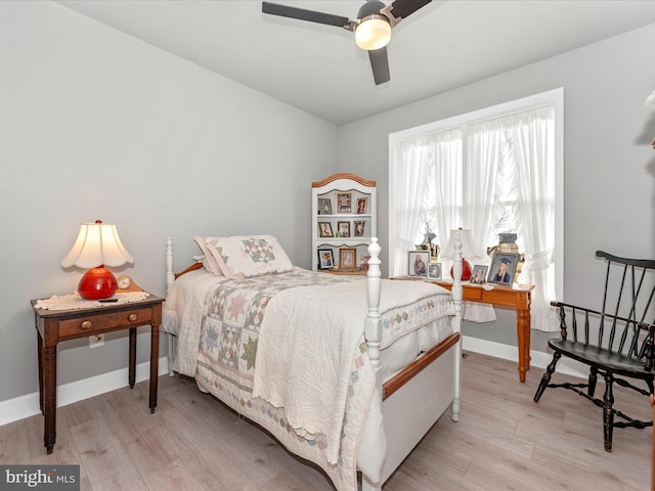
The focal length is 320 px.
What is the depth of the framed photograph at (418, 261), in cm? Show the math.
Opposite edges: (418, 250), (418, 277)
Physical size ≈ 28.2 cm
Size in pixels = 277 - 250 = 27 px
Depth = focal length · physical size / size in pixels = 320 · 28.2 / 27 = 334.2 cm
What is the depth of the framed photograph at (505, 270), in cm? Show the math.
Opposite edges: (507, 252), (499, 284)
Physical size ≈ 29.2 cm
Size in pixels = √((507 - 499)² + (284 - 252)²) = 33 px
Depth = focal length · physical size / size in pixels = 320 · 29.2 / 33 = 283.2 cm
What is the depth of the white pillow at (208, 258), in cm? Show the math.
Opposite edges: (197, 236), (216, 275)
Physical size ≈ 35.4 cm
Size in pixels = √((216 - 197)² + (275 - 236)²) = 43 px
Depth = focal length · physical size / size in pixels = 320 · 35.4 / 43 = 263.4 cm
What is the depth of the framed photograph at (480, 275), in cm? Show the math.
Opposite edges: (481, 264), (477, 284)
Physical size ≈ 18.4 cm
Size in pixels = √((481 - 477)² + (284 - 264)²) = 20 px
Depth = focal length · physical size / size in pixels = 320 · 18.4 / 20 = 294.4 cm
